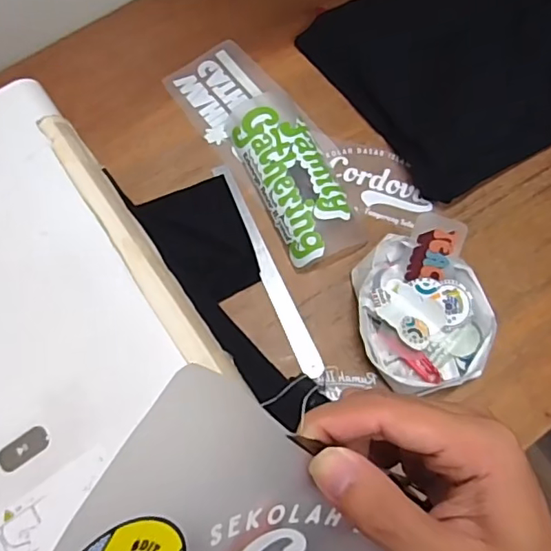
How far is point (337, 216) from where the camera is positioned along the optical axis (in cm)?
73.5

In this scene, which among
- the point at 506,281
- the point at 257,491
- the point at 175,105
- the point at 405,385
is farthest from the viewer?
the point at 175,105

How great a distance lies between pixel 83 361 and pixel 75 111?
447mm

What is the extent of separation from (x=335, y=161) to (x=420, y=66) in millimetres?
193

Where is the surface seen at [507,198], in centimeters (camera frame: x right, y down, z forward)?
(33.2, -11.1, 77.4)

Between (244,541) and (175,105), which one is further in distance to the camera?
(175,105)

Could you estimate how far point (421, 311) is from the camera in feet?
2.30

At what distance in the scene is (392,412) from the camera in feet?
0.68

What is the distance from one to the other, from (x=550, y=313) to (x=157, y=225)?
0.55m

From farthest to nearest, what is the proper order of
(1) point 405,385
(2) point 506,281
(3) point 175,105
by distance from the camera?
(3) point 175,105 > (2) point 506,281 > (1) point 405,385

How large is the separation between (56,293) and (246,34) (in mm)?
530

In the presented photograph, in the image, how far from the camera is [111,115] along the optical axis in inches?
32.00

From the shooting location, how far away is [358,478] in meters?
0.19

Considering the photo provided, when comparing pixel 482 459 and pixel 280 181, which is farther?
pixel 280 181

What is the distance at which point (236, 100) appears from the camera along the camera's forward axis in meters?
0.82

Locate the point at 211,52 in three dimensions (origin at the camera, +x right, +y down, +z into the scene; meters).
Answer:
(-0.104, -0.361, 0.849)

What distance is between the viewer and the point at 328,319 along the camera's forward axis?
734 mm

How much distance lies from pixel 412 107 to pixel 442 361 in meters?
0.37

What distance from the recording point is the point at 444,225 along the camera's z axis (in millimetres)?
688

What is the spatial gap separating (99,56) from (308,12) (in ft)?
1.14

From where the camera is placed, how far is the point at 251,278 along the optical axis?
74.4cm

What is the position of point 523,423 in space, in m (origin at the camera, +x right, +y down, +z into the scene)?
(0.316, 0.187, 0.708)
